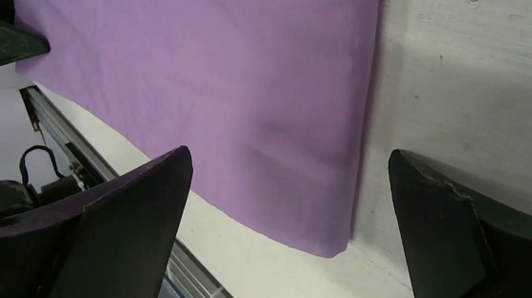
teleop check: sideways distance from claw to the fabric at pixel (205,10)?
Left: 4.3 cm

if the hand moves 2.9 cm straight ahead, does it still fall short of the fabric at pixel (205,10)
Yep

